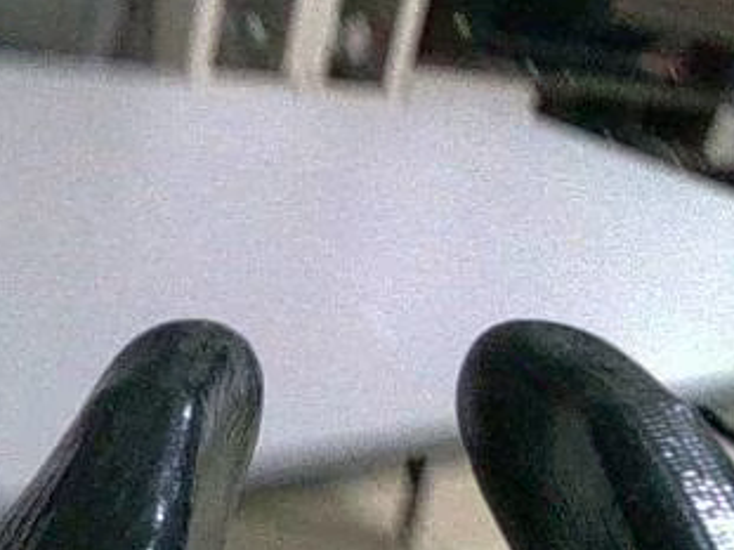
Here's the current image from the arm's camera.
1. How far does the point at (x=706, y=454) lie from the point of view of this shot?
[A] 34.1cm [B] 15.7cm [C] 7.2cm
C
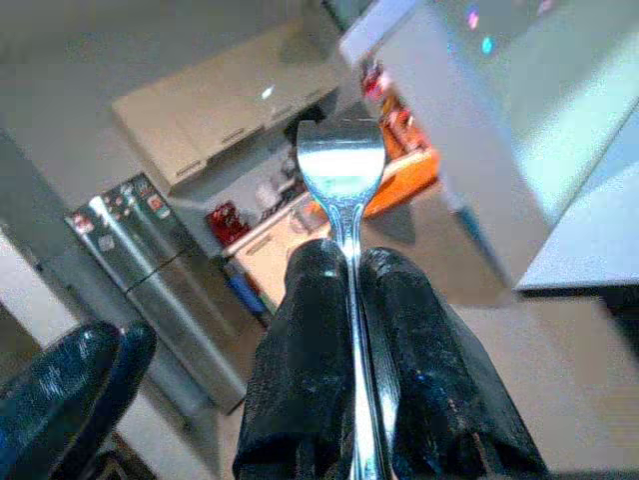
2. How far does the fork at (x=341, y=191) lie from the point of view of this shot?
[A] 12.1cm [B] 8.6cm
A
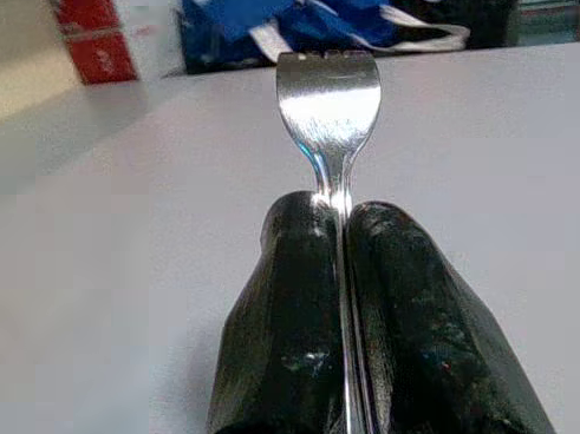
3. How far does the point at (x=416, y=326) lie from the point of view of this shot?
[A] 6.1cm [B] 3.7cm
A
